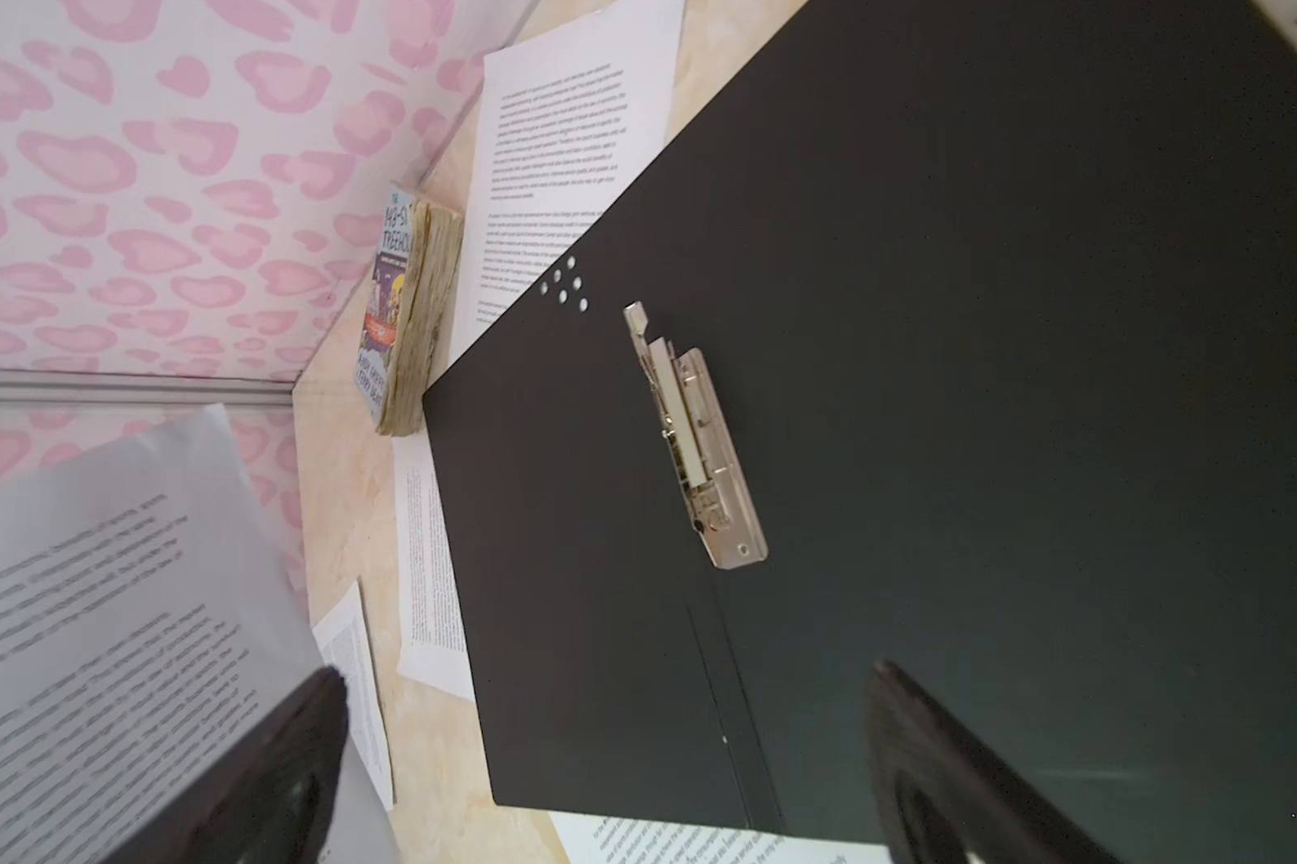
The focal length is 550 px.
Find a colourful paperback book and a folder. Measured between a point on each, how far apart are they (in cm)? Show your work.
Colourful paperback book: pixel (406, 318), depth ≈ 46.7 cm
Folder: pixel (1010, 318), depth ≈ 18.5 cm
Offset in the image plane ≈ 30.5 cm
Depth offset = 46.7 - 18.5 = 28.2 cm
Total distance = sqrt(offset in the image plane^2 + depth offset^2) = sqrt(30.5^2 + 28.2^2) = 41.5 cm
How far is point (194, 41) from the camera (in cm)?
40.0
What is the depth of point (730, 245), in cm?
26.7
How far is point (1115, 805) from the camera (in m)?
0.162
